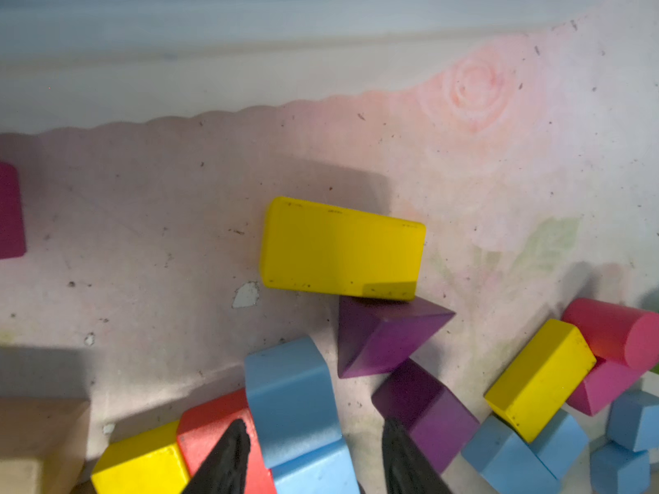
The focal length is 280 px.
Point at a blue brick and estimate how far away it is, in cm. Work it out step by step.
Pixel: (288, 376)
Edge pixels: (251, 412), (332, 390)
Apparent size = √((332 − 251)² + (412 − 390)²) = 84 px
Actual size ≈ 2.9 cm
Depth = focal length × actual size / apparent size = 280 × 2.9 / 84 = 9.7 cm
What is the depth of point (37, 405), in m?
0.098
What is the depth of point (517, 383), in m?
0.147
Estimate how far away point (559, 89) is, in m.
0.140
